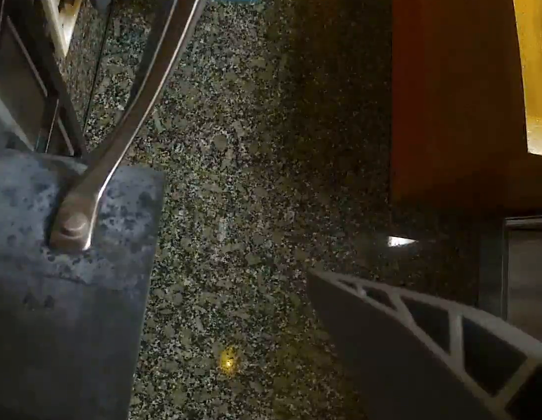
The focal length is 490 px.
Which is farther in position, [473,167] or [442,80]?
[442,80]

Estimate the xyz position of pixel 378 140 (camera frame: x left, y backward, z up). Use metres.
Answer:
(-0.164, -0.760, 0.102)

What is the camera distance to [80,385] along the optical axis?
0.544ft

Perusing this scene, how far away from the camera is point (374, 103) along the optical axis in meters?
0.770

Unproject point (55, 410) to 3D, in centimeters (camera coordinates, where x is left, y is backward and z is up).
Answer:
(7.4, -16.3, -7.3)

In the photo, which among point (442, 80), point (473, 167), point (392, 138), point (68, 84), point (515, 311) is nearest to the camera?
point (68, 84)

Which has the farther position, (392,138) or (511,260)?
(392,138)

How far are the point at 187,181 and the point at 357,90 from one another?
0.301m

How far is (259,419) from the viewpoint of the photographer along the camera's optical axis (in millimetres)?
653

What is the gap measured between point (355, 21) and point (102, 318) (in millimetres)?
737

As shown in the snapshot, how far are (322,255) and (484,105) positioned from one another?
0.937 feet

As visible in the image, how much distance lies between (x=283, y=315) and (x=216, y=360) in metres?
0.108

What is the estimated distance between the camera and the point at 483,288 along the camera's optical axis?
0.742 m

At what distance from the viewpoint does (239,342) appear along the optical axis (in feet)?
2.175

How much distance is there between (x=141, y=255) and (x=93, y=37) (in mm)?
516

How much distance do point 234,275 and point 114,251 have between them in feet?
1.654

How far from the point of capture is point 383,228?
29.05 inches

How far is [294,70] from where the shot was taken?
2.457 feet

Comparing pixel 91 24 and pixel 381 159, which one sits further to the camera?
pixel 381 159

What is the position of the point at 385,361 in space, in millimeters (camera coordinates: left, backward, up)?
(-22, -97, -28)

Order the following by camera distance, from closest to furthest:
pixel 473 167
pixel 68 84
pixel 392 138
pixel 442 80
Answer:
pixel 68 84, pixel 473 167, pixel 442 80, pixel 392 138

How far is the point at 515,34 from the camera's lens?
50.9cm

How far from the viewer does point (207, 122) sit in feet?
2.300
